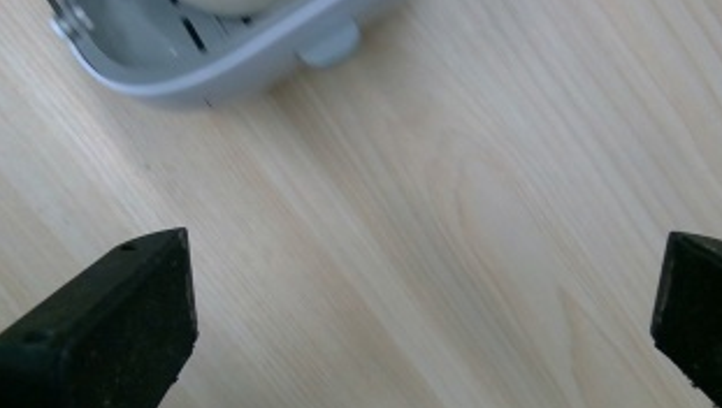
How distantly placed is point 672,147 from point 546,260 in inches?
2.88

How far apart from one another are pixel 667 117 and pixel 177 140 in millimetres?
204

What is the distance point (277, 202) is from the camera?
206 millimetres

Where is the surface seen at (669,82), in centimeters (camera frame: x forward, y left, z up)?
(21.1, -13.1, 5.2)

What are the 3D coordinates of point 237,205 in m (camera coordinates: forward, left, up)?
(0.206, 0.049, -0.001)

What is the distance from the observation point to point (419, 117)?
0.678 ft

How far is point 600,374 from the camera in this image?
0.715 feet

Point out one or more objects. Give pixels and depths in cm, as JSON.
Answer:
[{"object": "tray", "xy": [270, 38], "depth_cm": 13.9}]

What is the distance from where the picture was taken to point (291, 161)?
0.674 ft

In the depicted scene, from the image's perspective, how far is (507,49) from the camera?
206 mm

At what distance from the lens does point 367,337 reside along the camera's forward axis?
212 millimetres

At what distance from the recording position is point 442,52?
0.205m

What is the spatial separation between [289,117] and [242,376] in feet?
0.360

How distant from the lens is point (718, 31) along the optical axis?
0.689ft

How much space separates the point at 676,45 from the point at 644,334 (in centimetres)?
12.6
